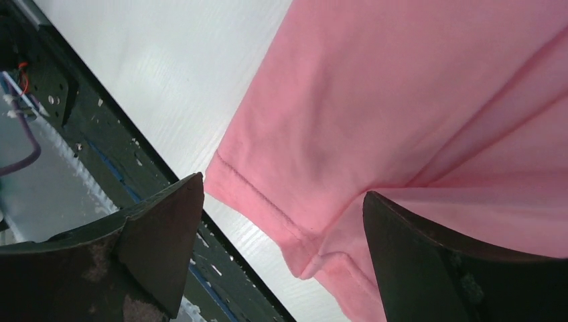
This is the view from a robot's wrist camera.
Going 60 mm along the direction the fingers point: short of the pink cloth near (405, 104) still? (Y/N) N
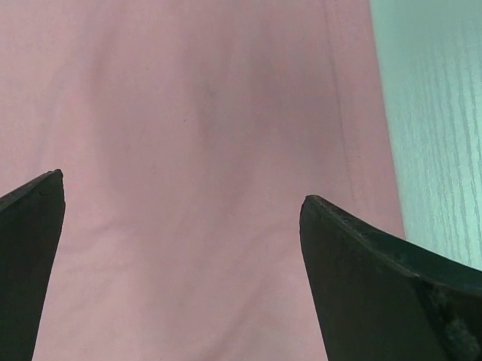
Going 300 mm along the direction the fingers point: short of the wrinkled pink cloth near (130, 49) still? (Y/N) N
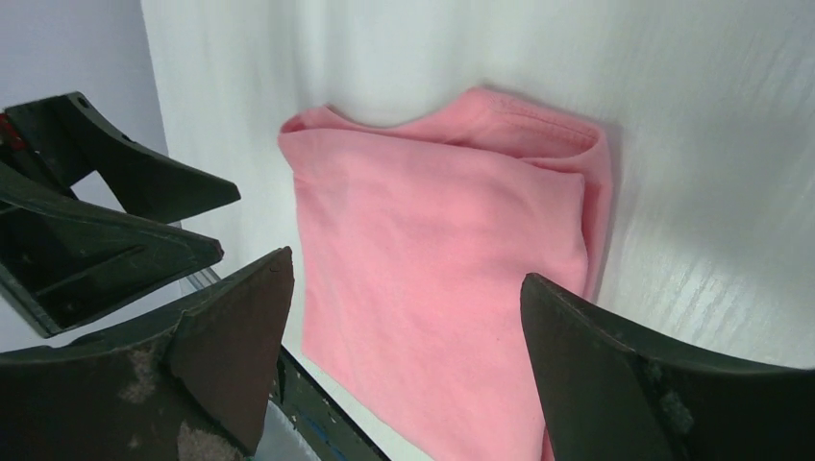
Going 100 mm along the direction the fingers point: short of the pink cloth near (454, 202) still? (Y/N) N
